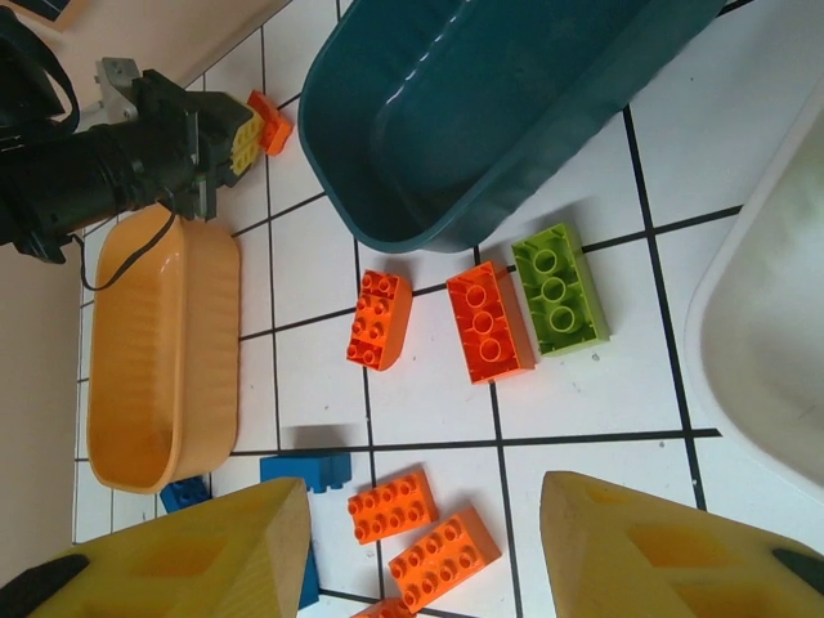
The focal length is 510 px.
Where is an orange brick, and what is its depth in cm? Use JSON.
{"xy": [458, 547], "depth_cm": 28.3}
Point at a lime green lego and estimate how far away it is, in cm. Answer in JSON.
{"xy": [556, 280], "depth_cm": 26.2}
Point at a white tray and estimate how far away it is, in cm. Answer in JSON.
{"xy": [756, 309], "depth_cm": 22.3}
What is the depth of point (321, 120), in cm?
33.7
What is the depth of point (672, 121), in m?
0.255
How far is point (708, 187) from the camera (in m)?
0.243
